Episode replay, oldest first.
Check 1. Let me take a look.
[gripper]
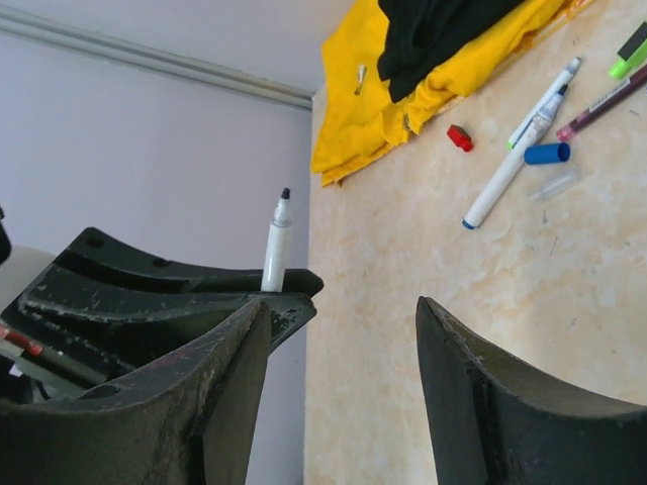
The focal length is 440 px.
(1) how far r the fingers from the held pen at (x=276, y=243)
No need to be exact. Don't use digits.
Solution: five centimetres
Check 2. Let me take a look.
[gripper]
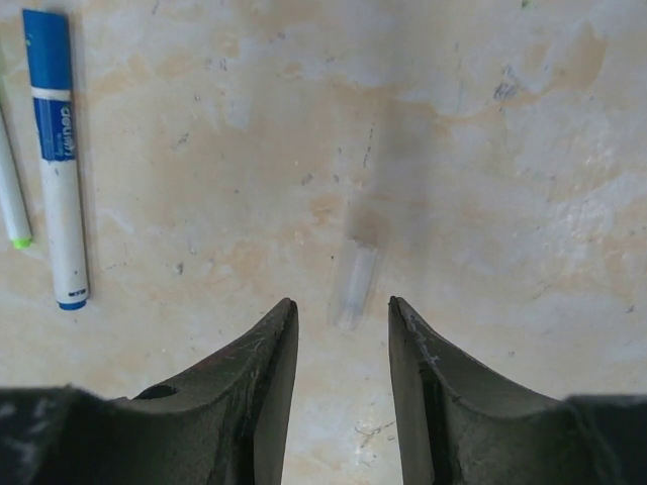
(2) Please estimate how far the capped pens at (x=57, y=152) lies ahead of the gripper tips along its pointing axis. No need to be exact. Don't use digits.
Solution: eight centimetres
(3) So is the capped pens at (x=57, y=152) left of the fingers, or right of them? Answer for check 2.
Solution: left
